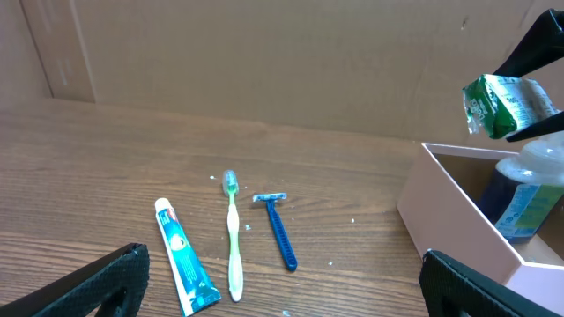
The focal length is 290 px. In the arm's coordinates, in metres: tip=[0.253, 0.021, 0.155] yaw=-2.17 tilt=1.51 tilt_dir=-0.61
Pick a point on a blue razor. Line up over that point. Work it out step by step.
Blue razor: at (267, 197)
Where the gripper would land: below the picture
Offset right in the picture: about -0.001 m
Offset up in the picture: about 0.230 m
Picture right, in the arm's axes = (cos(yaw), sin(yaw)) = (cos(-2.17), sin(-2.17)) = (-0.564, -0.826)
Picture up, in the arm's axes = (-sin(yaw), cos(yaw)) = (0.826, -0.564)
Move = offset right * picture right + offset up * picture up = -0.001 * (-0.564, -0.826) + 0.230 * (0.826, -0.564) = (0.191, -0.129) m
Goal = tip + move = (0.253, 0.021) + (0.191, -0.129) = (0.444, -0.108) m
Length of the move = sqrt(0.191^2 + (-0.129)^2) = 0.230 m
Lined up already (within 0.02 m)? 0.230 >= 0.02, so no
